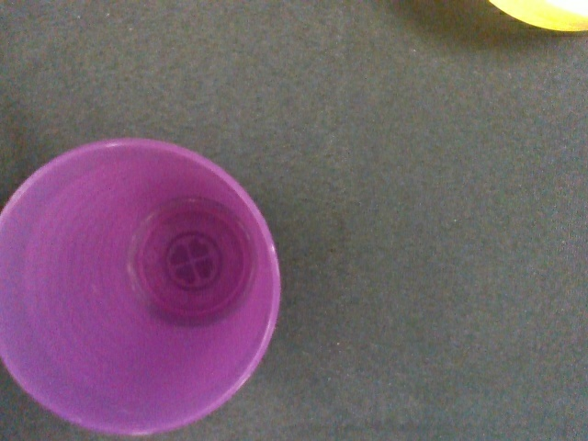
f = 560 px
lens-to-pixel (85, 359) distance	16.8 cm
the deep purple vessel at (139, 284) camera distance	22.2 cm
depth at pixel (137, 127)	22.7 cm
pixel (63, 120) distance from viewpoint	22.7 cm
shallower of pixel (97, 420) and pixel (112, 100)	pixel (97, 420)
3D dist pixel (112, 100) to the deep purple vessel at (139, 284)	7.5 cm
sensor-to-pixel (290, 191) distance	22.7 cm
pixel (366, 186) depth (from camera)	22.7 cm
